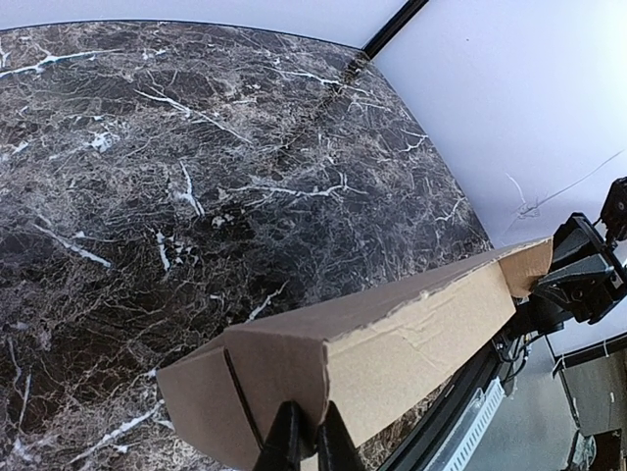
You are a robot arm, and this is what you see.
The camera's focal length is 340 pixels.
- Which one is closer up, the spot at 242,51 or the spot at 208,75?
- the spot at 208,75
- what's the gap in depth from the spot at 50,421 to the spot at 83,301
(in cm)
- roughly 6 centimeters
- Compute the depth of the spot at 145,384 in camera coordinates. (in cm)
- roughly 24 centimeters
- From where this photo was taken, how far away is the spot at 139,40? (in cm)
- roughly 39 centimeters
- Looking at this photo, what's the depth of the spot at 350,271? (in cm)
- roughly 42 centimeters
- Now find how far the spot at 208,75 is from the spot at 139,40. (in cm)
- roughly 12 centimeters
